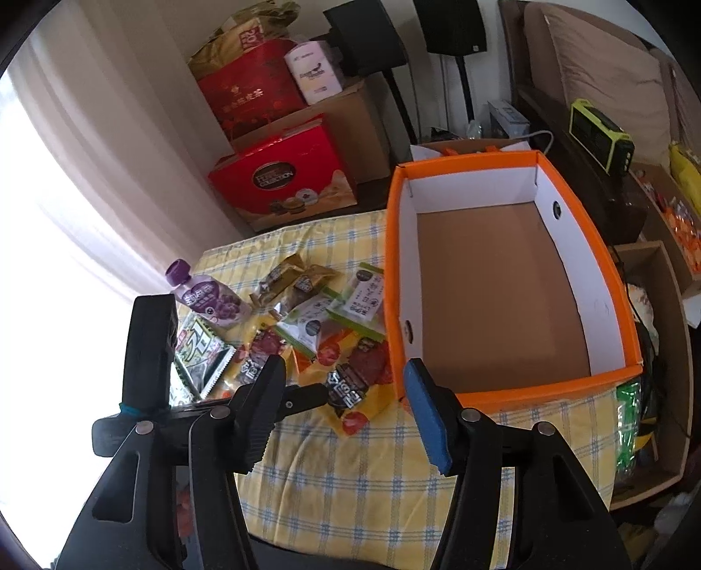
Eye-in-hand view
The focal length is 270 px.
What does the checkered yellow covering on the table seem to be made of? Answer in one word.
Fabric
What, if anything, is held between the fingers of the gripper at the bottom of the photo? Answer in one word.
Nothing
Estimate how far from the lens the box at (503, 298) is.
~0.227 m.
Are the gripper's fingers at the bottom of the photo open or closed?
The gripper's fingers are open, with a gap between them.
